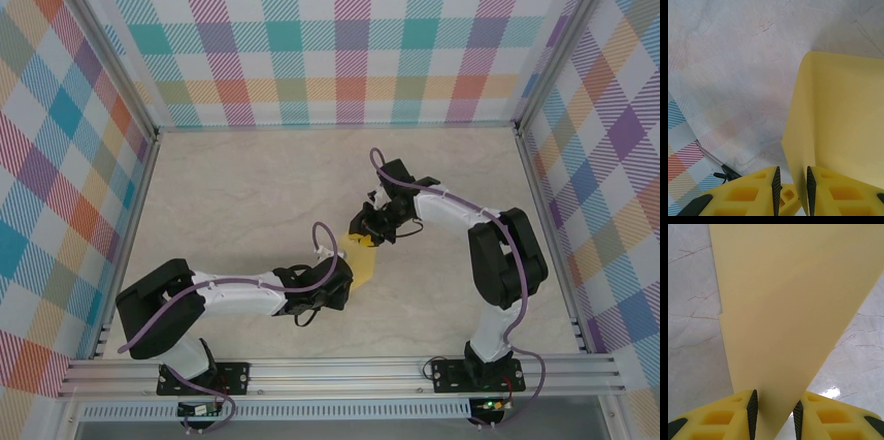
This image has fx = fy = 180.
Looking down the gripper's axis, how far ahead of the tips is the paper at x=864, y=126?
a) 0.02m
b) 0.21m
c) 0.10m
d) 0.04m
d)

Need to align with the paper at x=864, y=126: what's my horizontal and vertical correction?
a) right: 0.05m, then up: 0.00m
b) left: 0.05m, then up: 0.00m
a)

